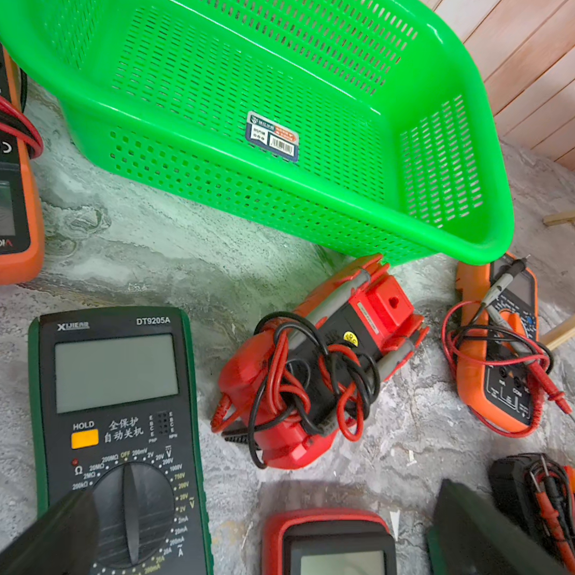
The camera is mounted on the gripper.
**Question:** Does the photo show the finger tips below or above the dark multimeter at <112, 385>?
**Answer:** Below.

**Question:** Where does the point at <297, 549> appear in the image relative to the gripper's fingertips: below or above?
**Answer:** Below.

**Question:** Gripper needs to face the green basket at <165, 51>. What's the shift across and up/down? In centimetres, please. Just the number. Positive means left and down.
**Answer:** +8.8, -12.4

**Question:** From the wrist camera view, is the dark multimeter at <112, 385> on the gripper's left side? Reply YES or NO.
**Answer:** YES.

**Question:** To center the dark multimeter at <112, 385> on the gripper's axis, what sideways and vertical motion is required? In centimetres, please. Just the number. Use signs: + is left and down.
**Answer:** +8.4, +4.2

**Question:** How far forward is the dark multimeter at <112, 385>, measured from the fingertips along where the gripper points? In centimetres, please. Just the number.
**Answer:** 9.3

